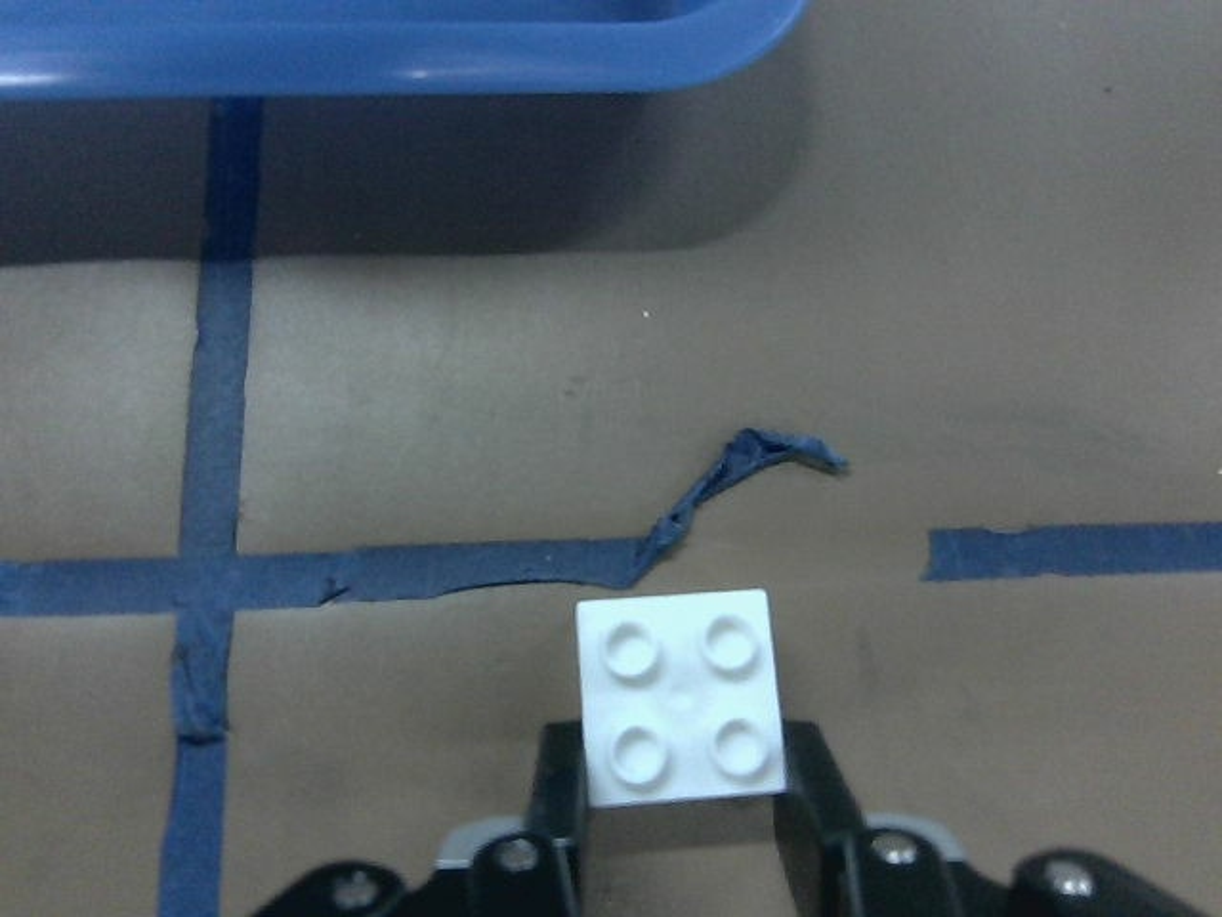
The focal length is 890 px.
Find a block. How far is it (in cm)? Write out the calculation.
Position in the image: (680, 707)
Opposite edges: (671, 597), (688, 799)
Size in the image = √((688 − 671)² + (799 − 597)²) = 203 px
True size ≈ 3.2 cm
Distance from the camera = focal length × true size / size in the image = 890 × 3.2 / 203 = 14.0 cm
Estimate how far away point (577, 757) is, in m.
0.140
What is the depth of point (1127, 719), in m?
0.170
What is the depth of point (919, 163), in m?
0.196
